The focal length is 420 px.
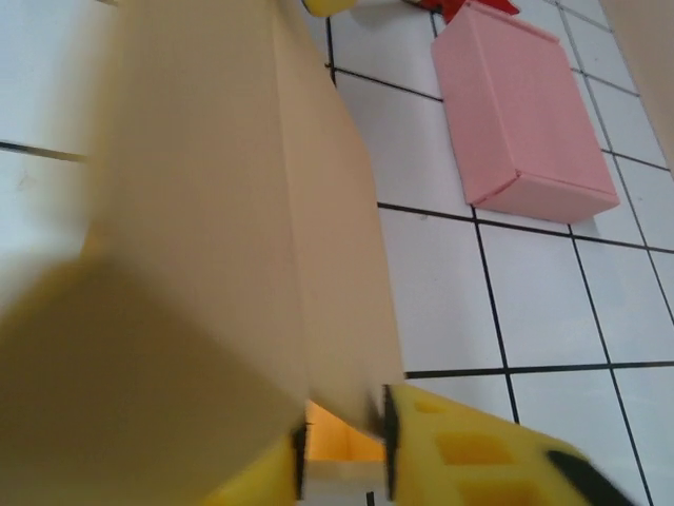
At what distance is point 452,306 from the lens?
24.8 centimetres

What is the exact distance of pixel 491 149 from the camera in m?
0.269

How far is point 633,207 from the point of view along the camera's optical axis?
38.2 cm

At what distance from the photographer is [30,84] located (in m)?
0.188

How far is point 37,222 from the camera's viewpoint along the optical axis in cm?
16.9

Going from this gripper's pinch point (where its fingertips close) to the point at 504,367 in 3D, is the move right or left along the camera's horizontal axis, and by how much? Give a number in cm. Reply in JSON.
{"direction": "right", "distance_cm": 9.9}

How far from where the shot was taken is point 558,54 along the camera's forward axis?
33.3 centimetres

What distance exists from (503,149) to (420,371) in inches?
5.78

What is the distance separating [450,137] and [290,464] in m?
0.280

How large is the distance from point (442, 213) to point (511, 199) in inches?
1.88

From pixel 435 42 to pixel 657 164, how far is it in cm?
29.0

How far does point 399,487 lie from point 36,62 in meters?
0.233

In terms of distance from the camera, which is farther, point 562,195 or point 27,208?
point 562,195

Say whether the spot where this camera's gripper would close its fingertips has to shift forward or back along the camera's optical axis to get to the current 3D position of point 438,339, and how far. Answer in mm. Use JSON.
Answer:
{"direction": "forward", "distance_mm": 142}

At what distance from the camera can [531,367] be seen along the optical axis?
25.9 cm

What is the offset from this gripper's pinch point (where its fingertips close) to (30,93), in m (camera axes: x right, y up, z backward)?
(-0.141, 0.109, -0.093)

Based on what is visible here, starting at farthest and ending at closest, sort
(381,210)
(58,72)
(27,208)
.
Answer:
(381,210) > (58,72) > (27,208)

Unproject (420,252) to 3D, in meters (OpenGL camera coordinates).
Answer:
(0.051, 0.003, -0.253)

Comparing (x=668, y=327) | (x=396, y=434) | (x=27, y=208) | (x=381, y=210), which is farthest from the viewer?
(x=668, y=327)

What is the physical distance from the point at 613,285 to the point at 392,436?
0.321 m

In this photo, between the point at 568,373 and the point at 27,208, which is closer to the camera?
the point at 27,208

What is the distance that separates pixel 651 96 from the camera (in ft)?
1.604

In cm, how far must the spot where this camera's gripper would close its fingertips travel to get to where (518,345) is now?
20.3

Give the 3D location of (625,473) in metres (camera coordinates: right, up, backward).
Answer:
(0.182, -0.136, -0.260)

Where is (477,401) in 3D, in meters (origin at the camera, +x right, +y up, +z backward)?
(0.079, -0.080, -0.232)

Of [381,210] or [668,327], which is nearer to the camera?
[381,210]

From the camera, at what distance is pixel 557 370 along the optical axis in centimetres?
26.7
